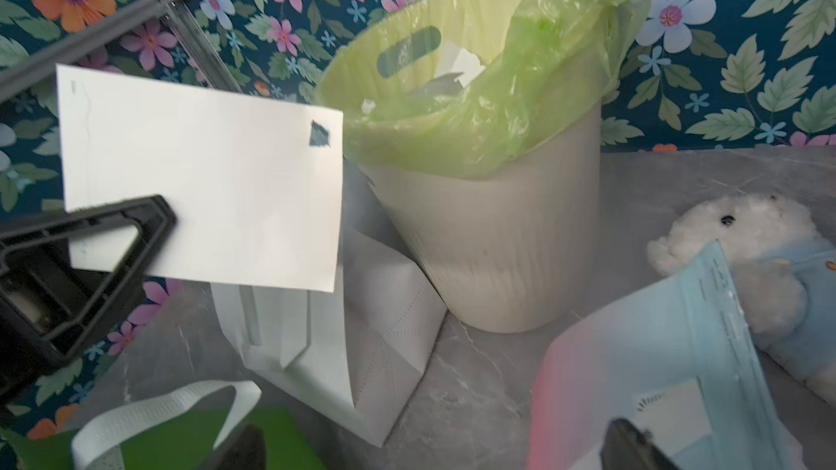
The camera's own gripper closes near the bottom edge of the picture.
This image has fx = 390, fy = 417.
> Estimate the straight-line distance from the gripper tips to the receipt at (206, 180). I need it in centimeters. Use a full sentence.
The separation between the fingertips and the receipt at (206, 180) measures 15.0 cm.
